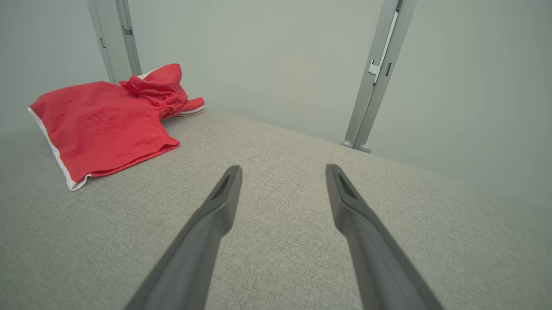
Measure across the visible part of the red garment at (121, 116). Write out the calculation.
Real span ≈ 22.3 cm
Edge pixels: (50, 146), (183, 90)
Span in the image = sqrt((183 - 50)^2 + (146 - 90)^2) = 144 px
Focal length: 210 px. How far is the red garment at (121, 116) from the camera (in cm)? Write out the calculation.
Distance = focal length * real span / span in the image = 210 * 22.3 / 144 = 32.5 cm
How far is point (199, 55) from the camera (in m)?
0.716
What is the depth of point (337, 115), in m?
0.650
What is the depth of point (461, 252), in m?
0.213
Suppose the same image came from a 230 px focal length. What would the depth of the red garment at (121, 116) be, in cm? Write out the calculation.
Distance = focal length * real span / span in the image = 230 * 22.3 / 144 = 35.6 cm
